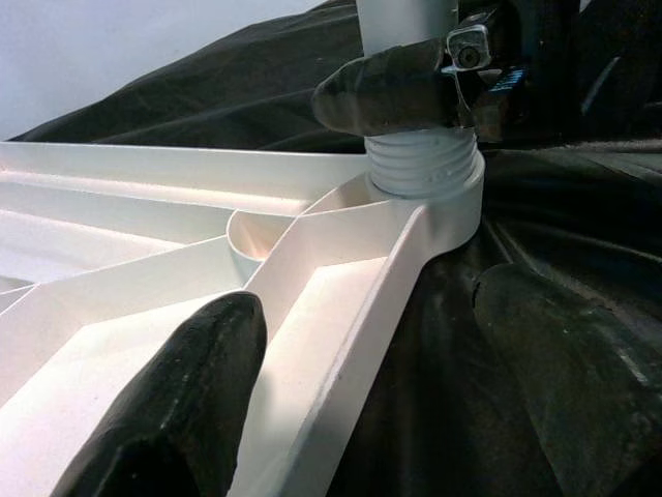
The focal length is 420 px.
Operator: Is the point at x=310, y=29 more remote from the camera than the point at x=76, y=402? Write 1 for yes and 0 for no.
Robot: 1
Operator: how far is the point at x=330, y=21 from the corner socket at x=426, y=176 in real life
Round it.
Robot: 42 cm.
Operator: How far into the scene is the corner socket at x=426, y=176, counting from the camera? Round it.
Robot: 17 cm.
Operator: Depth reading at the point at x=477, y=157? Round it.
Robot: 18 cm.
Operator: Where along the depth axis is the point at x=224, y=247, counting from the camera? Round it.
Robot: 18 cm.
